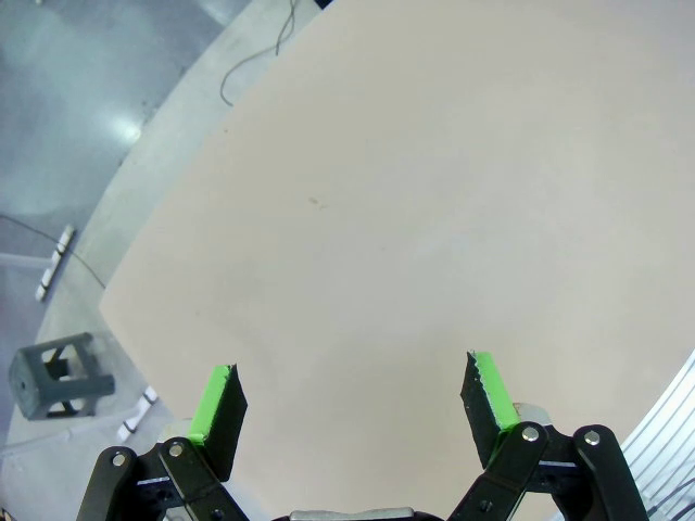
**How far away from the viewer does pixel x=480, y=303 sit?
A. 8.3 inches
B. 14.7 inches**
B

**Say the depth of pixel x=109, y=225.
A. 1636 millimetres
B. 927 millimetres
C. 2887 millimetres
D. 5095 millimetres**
A

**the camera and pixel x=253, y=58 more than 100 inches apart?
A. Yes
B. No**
B

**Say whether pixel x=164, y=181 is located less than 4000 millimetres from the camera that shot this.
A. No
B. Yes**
B

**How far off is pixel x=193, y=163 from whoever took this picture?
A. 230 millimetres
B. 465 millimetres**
B

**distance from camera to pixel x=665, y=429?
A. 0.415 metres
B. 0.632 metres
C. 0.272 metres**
A

